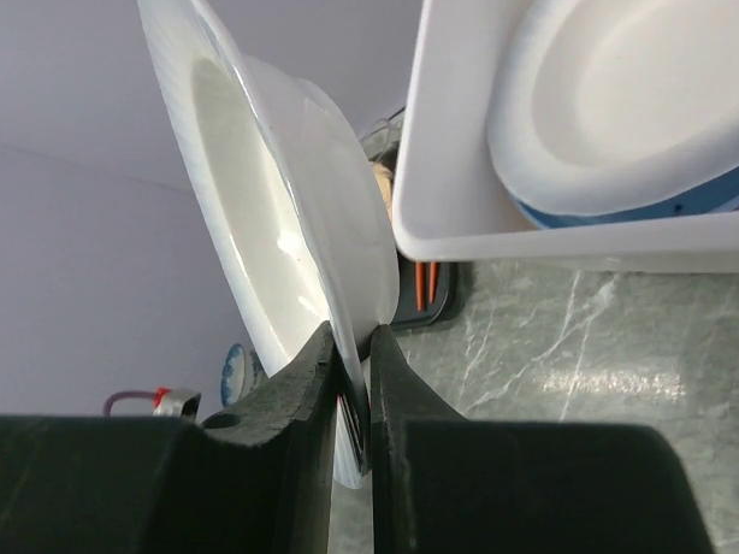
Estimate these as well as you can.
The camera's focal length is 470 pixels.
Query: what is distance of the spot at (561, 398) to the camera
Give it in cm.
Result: 36.5
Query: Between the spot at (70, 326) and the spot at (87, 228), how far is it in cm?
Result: 17.9
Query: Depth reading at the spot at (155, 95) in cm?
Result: 65.2
